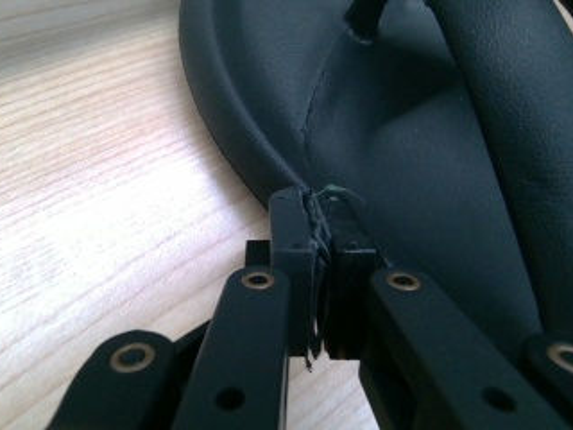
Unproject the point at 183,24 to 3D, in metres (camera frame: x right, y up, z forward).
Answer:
(-0.033, 0.061, 0.122)

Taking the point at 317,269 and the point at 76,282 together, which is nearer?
the point at 317,269

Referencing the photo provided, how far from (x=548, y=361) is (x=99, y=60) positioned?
0.138 m

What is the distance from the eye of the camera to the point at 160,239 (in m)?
0.114

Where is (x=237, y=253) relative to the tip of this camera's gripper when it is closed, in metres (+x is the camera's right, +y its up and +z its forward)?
(-0.019, -0.010, 0.007)

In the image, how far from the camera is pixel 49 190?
10.8 cm

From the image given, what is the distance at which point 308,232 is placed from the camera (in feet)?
0.268

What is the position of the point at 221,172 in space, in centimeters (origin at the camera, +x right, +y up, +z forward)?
(-2.1, 1.4, 12.5)

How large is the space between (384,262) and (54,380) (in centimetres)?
8.8

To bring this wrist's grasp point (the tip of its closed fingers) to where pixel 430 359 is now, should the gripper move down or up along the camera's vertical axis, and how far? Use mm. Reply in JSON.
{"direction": "down", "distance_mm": 18}

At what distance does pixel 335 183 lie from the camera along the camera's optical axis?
11.0 centimetres

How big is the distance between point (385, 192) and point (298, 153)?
3.4 centimetres

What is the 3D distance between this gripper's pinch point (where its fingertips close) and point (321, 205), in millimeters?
19

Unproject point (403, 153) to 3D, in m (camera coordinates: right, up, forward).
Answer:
(0.039, 0.020, 0.130)

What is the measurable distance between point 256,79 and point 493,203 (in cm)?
8.9

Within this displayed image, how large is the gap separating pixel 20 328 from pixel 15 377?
12 millimetres

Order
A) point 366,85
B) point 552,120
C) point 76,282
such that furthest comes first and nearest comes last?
point 366,85 > point 76,282 > point 552,120

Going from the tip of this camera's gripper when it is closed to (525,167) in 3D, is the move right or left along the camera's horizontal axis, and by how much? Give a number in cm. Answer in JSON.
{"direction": "right", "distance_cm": 4.4}

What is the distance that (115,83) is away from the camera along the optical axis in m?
0.122

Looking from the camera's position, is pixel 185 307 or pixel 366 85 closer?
pixel 185 307

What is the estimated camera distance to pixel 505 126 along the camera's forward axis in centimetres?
8.2

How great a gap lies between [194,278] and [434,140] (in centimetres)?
9.4

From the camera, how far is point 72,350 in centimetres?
10.0

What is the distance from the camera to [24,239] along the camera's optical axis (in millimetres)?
103

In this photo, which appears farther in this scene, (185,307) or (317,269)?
(185,307)

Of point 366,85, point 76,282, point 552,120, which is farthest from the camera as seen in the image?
point 366,85

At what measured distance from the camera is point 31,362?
96mm
